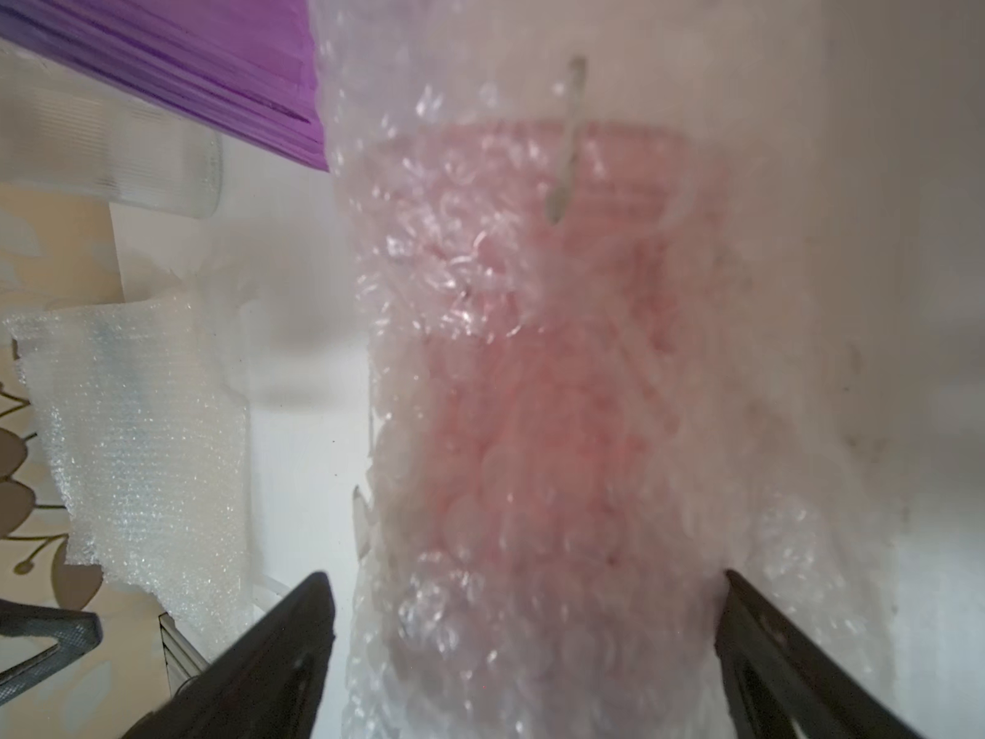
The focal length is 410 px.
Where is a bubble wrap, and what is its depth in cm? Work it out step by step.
Location: (143, 422)
Edge pixels: (109, 305), (196, 631)
Apparent span = √((196 - 109)² + (631 - 305)²) = 337 px
Real span ≈ 35.6 cm
Distance from the camera = focal length · real span / apparent span = 410 · 35.6 / 337 = 43.3 cm
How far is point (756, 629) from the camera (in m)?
0.079
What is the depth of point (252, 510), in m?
0.356
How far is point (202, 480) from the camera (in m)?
0.414
